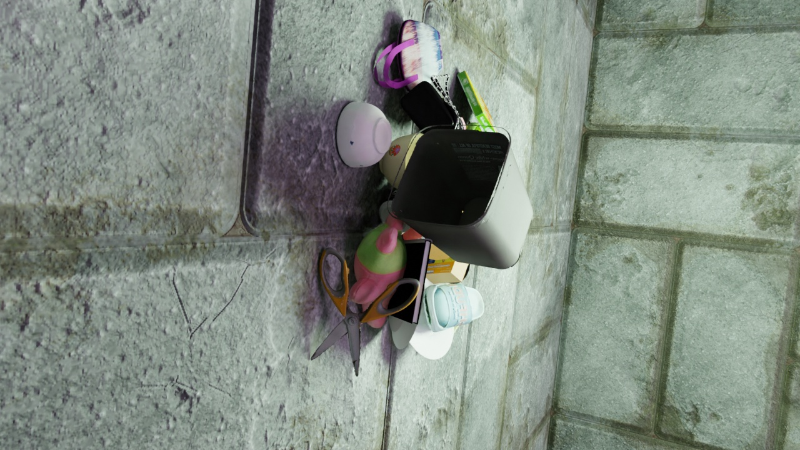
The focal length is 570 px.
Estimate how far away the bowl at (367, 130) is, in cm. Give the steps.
Edge pixels: (364, 102), (364, 167)
Physical span ~ 11.3 cm
Span in the image = 167 - 102 = 65 px
Depth = focal length * physical span / span in the image = 570 * 11.3 / 65 = 99.1 cm
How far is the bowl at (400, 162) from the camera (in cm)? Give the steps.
Edge pixels: (420, 132), (393, 187)
Physical span ~ 11.9 cm
Span in the image = sqrt((420 - 393)**2 + (187 - 132)**2) = 61 px
Depth = focal length * physical span / span in the image = 570 * 11.9 / 61 = 111.2 cm
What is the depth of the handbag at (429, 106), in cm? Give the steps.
Edge pixels: (400, 99), (466, 128)
Physical span ~ 14.0 cm
Span in the image = sqrt((466 - 400)**2 + (128 - 99)**2) = 72 px
Depth = focal length * physical span / span in the image = 570 * 14.0 / 72 = 110.8 cm
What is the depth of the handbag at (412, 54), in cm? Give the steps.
Edge pixels: (373, 66), (442, 66)
Physical span ~ 13.3 cm
Span in the image = 442 - 373 = 69 px
Depth = focal length * physical span / span in the image = 570 * 13.3 / 69 = 109.9 cm
